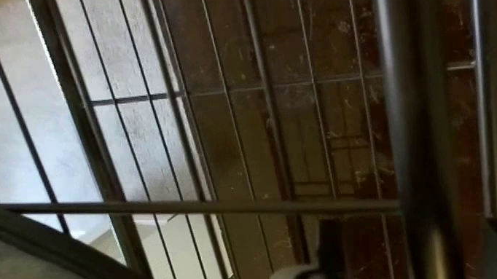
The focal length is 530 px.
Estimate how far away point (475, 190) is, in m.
0.472
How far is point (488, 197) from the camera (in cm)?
30.2
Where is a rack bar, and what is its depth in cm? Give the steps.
Location: (415, 119)
Edge pixels: (392, 145), (450, 140)
Span in pixels = sqrt((450 - 392)^2 + (145 - 140)^2) = 58 px
Real span ≈ 1.3 cm
Distance from the camera = focal length * real span / span in pixels = 530 * 1.3 / 58 = 11.9 cm
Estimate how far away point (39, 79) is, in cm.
168.3
